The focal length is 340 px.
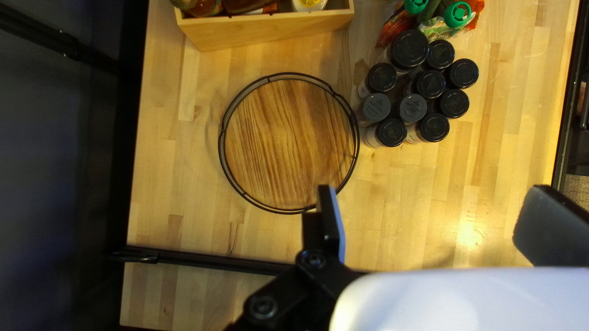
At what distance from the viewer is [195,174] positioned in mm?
614

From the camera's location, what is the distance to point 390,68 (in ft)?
1.641

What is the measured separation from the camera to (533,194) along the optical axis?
0.462ft

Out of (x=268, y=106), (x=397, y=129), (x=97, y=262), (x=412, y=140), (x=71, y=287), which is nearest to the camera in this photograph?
(x=397, y=129)

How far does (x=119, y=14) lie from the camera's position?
0.784 m

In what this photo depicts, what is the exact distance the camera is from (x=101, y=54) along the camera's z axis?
73.0 cm

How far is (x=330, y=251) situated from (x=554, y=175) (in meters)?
0.681

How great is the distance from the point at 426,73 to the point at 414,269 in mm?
351

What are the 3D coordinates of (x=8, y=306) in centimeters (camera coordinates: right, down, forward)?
(-46.5, 22.9, 52.9)

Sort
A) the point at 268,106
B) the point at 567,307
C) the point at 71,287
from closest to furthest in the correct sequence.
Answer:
the point at 567,307, the point at 268,106, the point at 71,287

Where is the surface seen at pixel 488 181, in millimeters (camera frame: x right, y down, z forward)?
(354, 30, 614)

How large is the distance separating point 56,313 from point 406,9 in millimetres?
817

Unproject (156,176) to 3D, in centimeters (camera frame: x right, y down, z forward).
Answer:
(-25.7, 2.0, 61.4)

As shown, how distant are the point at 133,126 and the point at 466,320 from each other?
835mm

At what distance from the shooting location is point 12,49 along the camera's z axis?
0.518 metres

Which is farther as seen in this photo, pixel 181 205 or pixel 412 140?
pixel 181 205

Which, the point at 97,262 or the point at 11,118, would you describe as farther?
the point at 97,262

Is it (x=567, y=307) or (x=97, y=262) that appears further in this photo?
(x=97, y=262)

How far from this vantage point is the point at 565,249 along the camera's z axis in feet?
0.407

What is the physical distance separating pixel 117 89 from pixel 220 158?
0.388 meters

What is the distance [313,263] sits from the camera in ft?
0.338

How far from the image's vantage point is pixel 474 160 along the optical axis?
2.012 ft

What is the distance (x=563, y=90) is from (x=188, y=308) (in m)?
0.794
